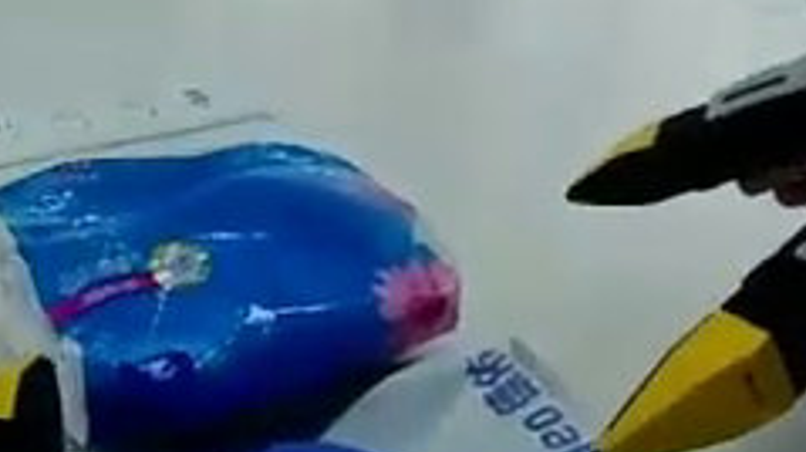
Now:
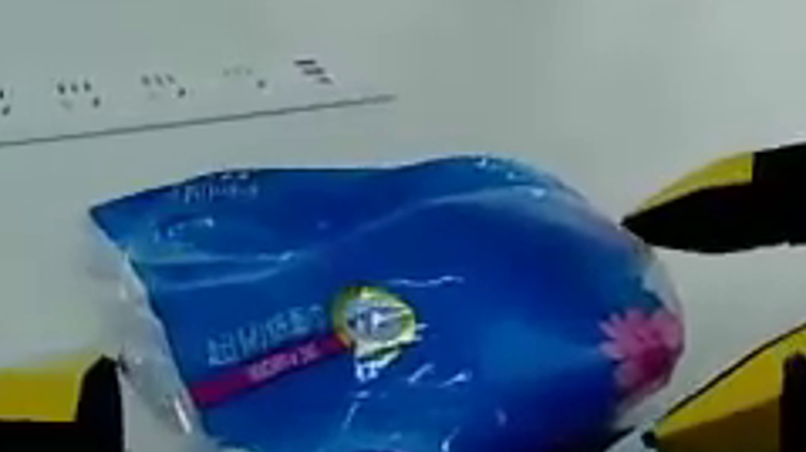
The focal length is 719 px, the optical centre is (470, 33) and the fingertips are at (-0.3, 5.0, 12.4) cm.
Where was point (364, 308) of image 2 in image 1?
[172, 254]
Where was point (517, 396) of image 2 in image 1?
[289, 319]
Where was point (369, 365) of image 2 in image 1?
[173, 293]
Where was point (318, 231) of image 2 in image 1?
[143, 202]
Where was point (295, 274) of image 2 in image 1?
[124, 232]
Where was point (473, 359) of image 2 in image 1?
[260, 293]
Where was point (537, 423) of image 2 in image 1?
[307, 341]
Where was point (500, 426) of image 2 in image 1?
[267, 337]
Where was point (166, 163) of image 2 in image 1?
[45, 166]
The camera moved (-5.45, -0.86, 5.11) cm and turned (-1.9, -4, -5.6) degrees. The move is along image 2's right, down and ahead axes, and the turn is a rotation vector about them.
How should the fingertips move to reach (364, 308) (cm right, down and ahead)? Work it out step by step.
In image 1: (172, 254)
Lens distortion: too large to triangulate
Estimated depth: about 14.4 cm
Right of the camera: about -2.3 cm
Down from the camera: about 5.8 cm
Offset = (right, down, depth) - fingertips = (-2.3, 5.8, 14.4) - (-0.3, 5.0, 12.4) = (-2.0, 0.8, 2.0) cm
Between the fingers? no
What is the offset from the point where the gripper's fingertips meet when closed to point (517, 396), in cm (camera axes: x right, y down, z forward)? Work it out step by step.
In image 1: (289, 319)
Lens distortion: too large to triangulate
Estimated depth: about 13.8 cm
Right of the camera: about 1.0 cm
Down from the camera: about 7.7 cm
Offset = (right, down, depth) - fingertips = (1.0, 7.7, 13.8) - (-0.3, 5.0, 12.4) = (1.3, 2.7, 1.4) cm
Between the fingers? no
